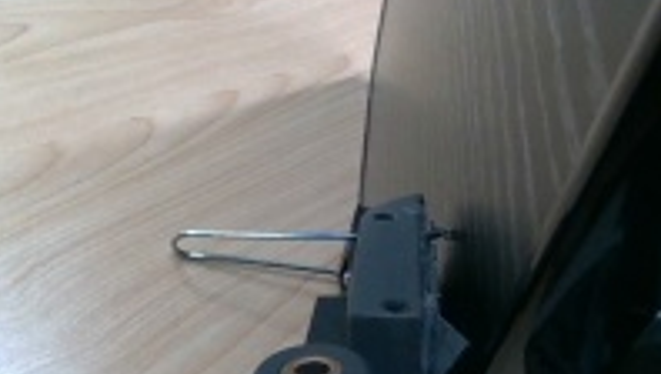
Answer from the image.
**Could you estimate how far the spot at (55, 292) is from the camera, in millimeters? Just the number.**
256

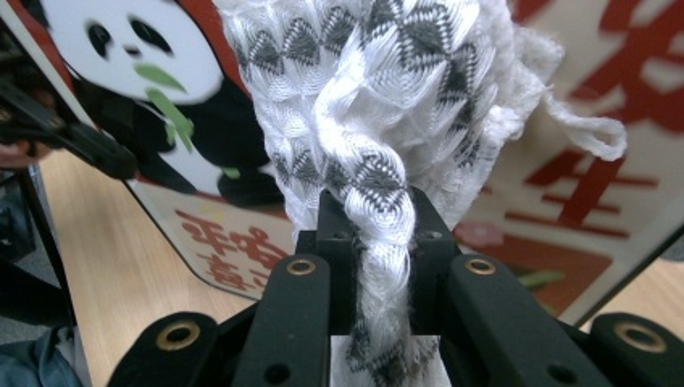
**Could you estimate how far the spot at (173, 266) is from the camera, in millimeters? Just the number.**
376

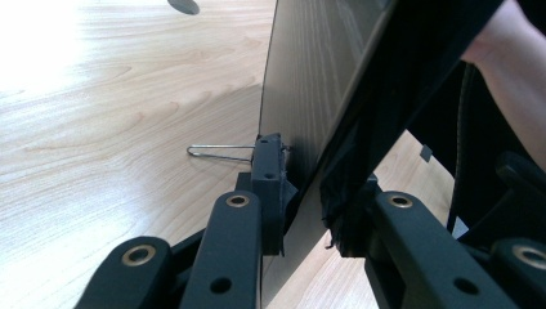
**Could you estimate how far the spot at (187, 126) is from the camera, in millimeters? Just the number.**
299

